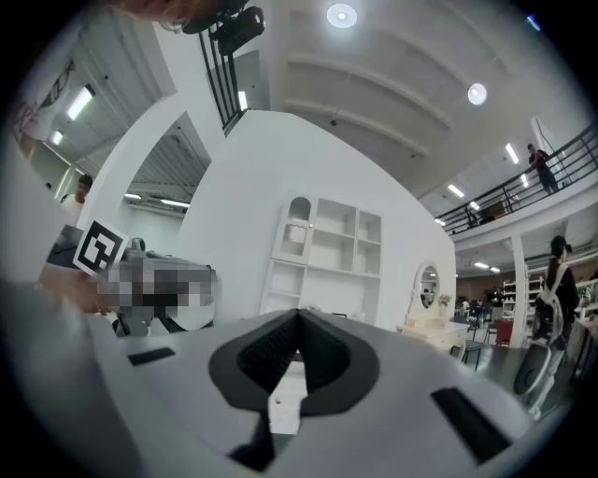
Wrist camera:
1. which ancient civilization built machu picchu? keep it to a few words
the inca
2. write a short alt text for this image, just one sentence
fisheye gripper view of a bright hall with white furniture and an upper balcony.
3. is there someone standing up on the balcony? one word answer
yes
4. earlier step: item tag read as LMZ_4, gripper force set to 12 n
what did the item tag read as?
LMZ_4
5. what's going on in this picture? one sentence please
a fisheye view from a gripper shows a big indoor space with a white wall, a white shelving unit, a vanity with a mirror, and a few people around.
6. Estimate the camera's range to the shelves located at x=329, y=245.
Approximately 1.41m
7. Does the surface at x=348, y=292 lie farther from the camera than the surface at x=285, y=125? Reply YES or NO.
NO
